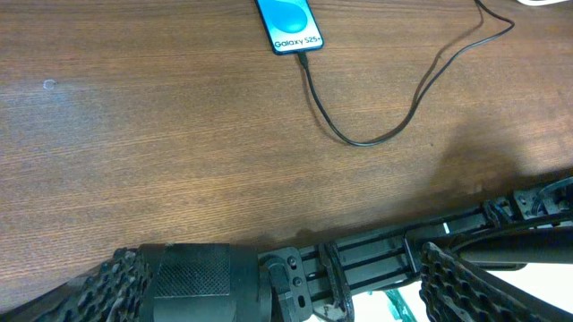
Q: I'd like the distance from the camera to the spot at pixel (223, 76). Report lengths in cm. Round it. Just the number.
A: 37
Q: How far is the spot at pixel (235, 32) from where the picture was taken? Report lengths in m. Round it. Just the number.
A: 0.39
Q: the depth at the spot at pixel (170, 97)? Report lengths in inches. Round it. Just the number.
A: 13
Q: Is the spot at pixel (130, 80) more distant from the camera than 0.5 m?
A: No
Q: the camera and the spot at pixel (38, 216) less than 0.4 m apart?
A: Yes
